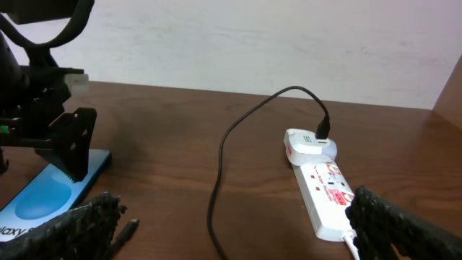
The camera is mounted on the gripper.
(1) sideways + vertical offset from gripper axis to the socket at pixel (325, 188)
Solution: Right 12.5 centimeters, down 12.5 centimeters.
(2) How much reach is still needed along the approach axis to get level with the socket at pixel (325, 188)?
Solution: Roughly 17.3 centimeters.
